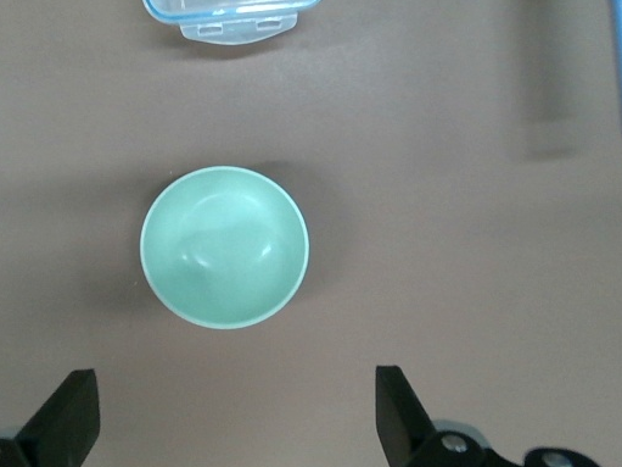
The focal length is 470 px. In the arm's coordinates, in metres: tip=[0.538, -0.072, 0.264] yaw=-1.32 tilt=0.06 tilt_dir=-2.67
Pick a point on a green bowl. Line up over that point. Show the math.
Green bowl: at (223, 233)
Spot straight below the gripper: (249, 222)
Gap right in the picture: about -0.022 m
Gap up in the picture: about -0.010 m
Picture right, in the arm's axes = (cos(yaw), sin(yaw)) = (cos(-1.32), sin(-1.32)) = (0.248, -0.969)
Picture up, in the arm's axes = (-sin(yaw), cos(yaw)) = (0.969, 0.248)
Move = gap right * picture right + gap up * picture up = -0.022 * (0.248, -0.969) + (-0.010) * (0.969, 0.248) = (-0.015, 0.019) m
Target = tip + move = (0.538, -0.072) + (-0.015, 0.019) = (0.523, -0.053) m
Distance to move = sqrt((-0.015)^2 + 0.019^2) = 0.024 m
Already lined up (within 0.02 m)? 0.024 >= 0.02, so no
